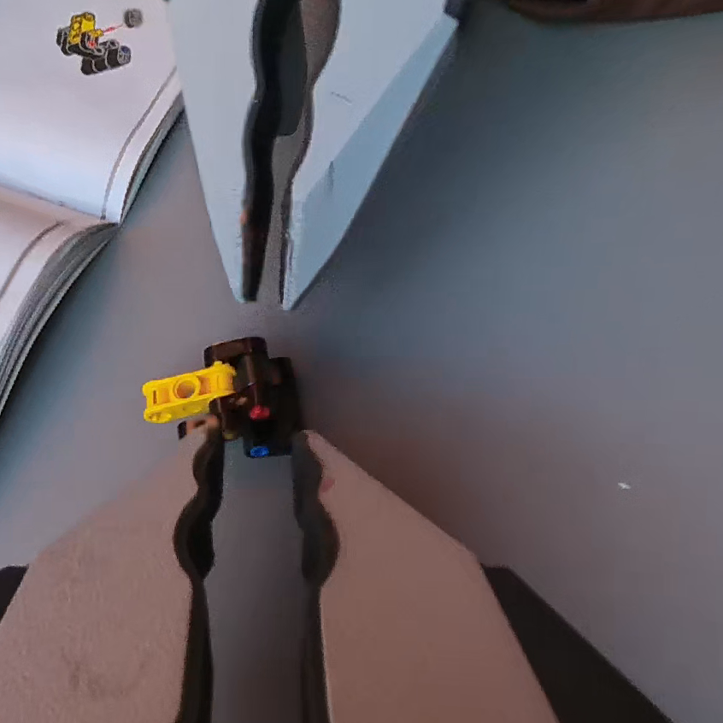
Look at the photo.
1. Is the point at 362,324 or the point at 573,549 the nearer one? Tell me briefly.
The point at 573,549, it seems.
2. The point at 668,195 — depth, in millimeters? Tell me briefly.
Around 241 millimeters.
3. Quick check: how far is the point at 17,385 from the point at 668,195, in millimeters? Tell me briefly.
Roughly 201 millimeters in a straight line.
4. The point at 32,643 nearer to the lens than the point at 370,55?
yes
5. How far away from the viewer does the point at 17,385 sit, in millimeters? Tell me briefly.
That's 172 millimeters.
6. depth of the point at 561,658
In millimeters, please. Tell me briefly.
I'd estimate 80 millimeters.
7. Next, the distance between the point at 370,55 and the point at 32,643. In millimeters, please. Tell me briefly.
Roughly 130 millimeters.
